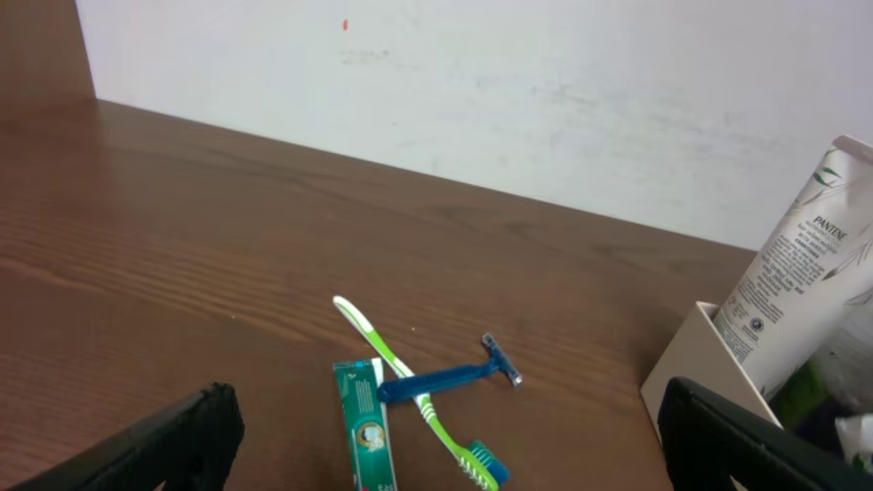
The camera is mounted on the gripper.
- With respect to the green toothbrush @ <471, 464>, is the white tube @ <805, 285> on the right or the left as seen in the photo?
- right
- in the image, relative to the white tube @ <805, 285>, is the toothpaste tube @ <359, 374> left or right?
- left
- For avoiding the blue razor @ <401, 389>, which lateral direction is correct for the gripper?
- right
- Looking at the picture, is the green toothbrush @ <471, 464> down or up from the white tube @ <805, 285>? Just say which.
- down
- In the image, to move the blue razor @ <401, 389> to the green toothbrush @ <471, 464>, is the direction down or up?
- down
